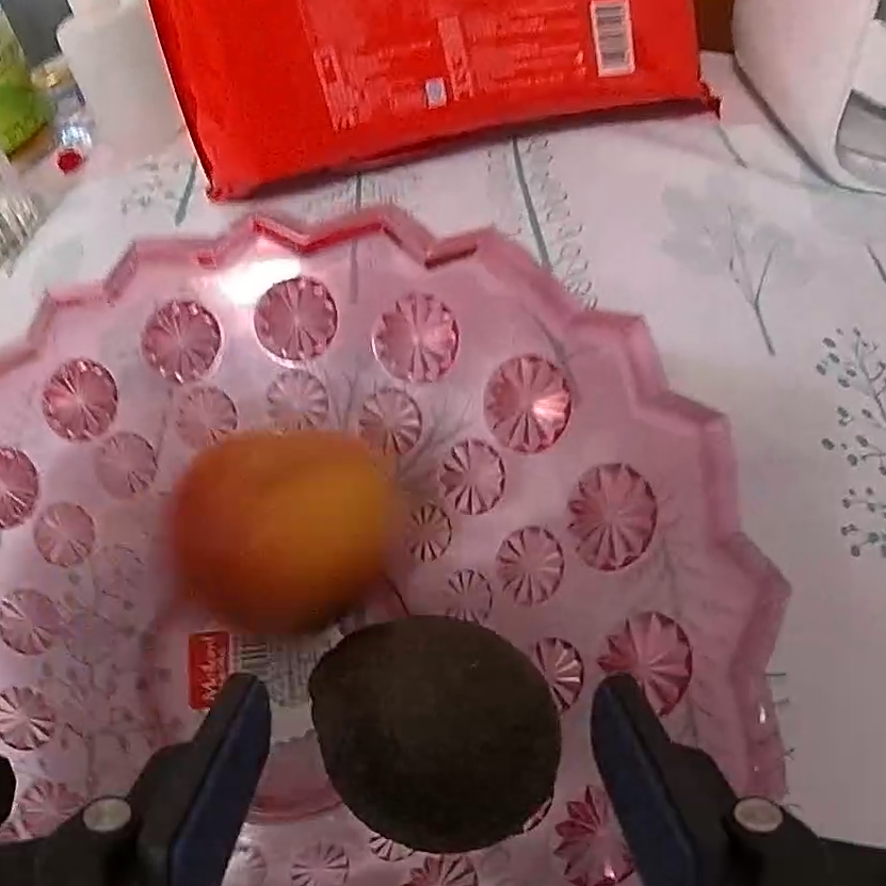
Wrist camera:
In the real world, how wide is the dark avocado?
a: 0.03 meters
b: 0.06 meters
b

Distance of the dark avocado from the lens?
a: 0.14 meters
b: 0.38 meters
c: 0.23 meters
a

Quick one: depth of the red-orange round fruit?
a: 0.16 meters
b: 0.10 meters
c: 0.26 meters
a

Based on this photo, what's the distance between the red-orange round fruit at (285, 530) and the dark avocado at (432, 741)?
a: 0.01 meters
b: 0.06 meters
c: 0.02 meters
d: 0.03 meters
b

